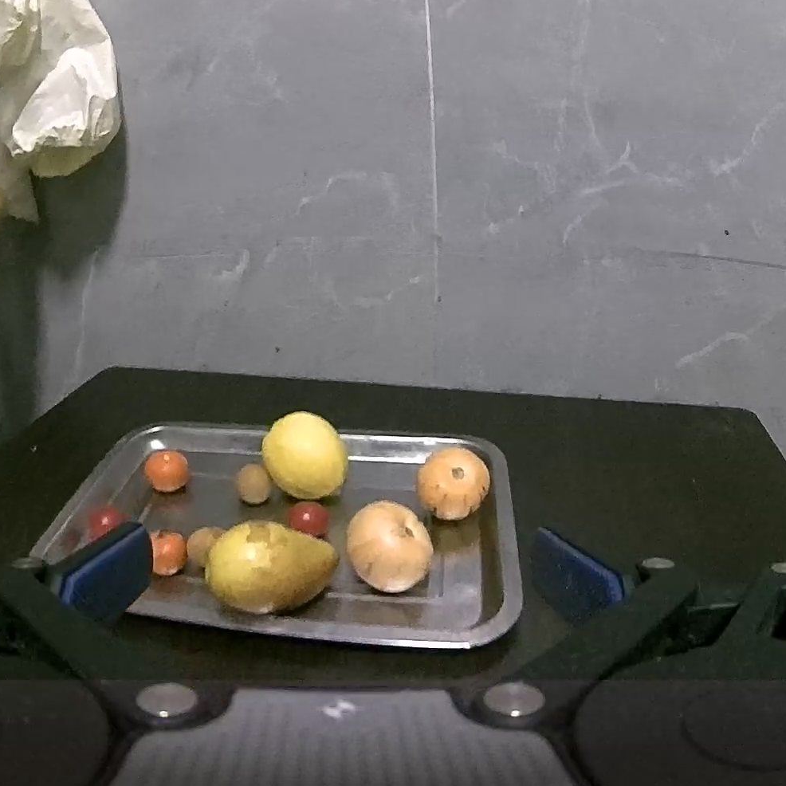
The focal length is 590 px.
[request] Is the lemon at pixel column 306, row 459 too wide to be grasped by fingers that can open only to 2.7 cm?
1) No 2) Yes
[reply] 2
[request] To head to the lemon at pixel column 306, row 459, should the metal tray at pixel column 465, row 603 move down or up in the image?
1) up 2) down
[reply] 1
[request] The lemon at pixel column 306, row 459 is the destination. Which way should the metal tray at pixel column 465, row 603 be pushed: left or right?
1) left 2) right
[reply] 1
